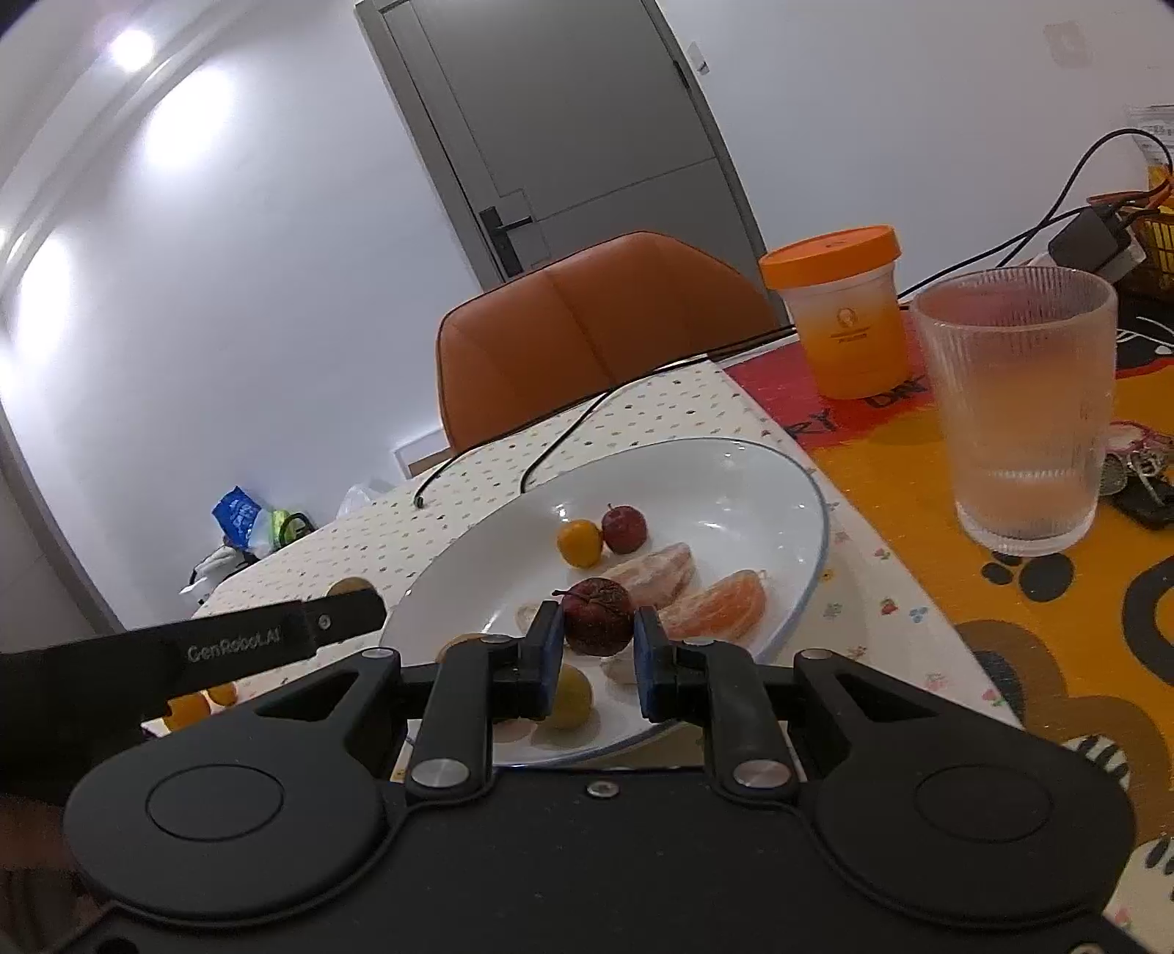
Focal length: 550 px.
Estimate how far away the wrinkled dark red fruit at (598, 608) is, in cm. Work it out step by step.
True span ≈ 2.1 cm
Edge pixels: (598, 577), (598, 656)
Apparent span = 656 - 577 = 79 px
Distance from the camera = focal length × true span / apparent span = 550 × 2.1 / 79 = 14.6 cm
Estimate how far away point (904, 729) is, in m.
0.061
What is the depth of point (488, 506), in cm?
43.2
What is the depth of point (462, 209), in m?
1.490
